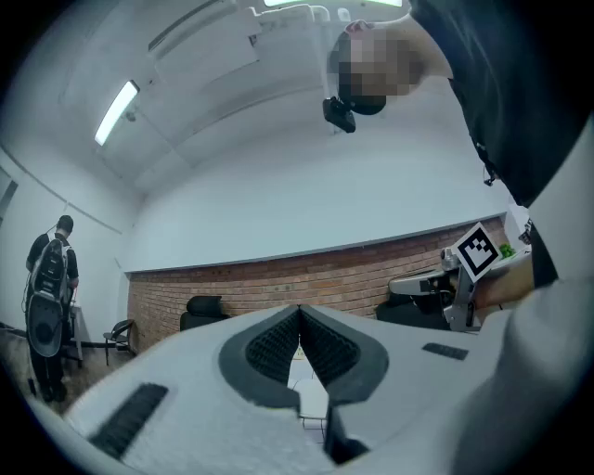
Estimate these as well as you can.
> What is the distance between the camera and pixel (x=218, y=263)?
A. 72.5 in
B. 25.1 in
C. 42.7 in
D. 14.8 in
C. 42.7 in
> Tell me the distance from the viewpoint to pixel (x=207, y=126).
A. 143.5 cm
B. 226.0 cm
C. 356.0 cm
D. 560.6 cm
A. 143.5 cm
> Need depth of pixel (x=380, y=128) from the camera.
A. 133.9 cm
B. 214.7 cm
A. 133.9 cm
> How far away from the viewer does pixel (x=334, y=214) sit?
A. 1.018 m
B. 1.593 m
A. 1.018 m
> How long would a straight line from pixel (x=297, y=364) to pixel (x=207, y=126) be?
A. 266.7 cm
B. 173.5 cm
A. 266.7 cm
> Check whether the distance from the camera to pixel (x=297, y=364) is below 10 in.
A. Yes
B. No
B. No
